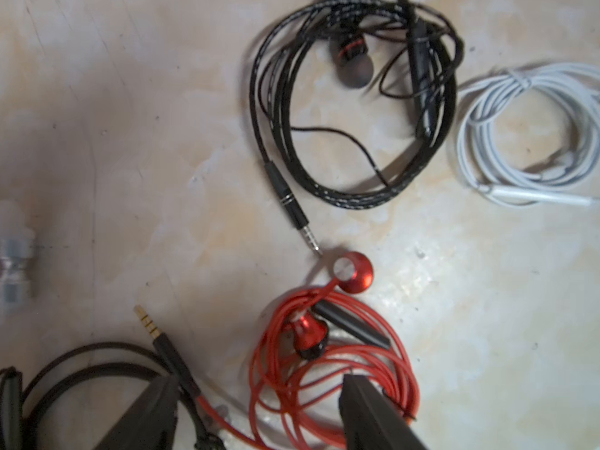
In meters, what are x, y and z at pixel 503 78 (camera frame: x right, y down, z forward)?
(0.082, -0.056, 0.137)

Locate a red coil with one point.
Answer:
(331,375)

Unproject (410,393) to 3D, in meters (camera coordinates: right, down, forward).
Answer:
(0.043, 0.063, 0.130)

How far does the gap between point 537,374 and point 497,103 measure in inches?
4.20

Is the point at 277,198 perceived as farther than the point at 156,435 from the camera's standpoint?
Yes

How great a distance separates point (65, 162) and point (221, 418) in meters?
0.12

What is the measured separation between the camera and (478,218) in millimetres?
139

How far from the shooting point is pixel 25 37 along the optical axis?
10.9 cm

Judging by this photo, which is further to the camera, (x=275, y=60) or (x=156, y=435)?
(x=275, y=60)

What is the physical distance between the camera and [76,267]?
0.11 m

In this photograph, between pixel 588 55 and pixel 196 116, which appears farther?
pixel 588 55

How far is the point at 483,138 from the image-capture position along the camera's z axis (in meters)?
0.13

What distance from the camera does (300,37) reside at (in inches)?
4.53

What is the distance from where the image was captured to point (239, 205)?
0.12 meters

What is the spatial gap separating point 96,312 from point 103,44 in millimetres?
104

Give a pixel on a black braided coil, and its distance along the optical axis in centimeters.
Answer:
(353,107), 13.1 centimeters

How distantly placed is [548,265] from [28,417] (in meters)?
0.22

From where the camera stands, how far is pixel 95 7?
114mm

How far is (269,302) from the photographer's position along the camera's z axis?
12.5 cm
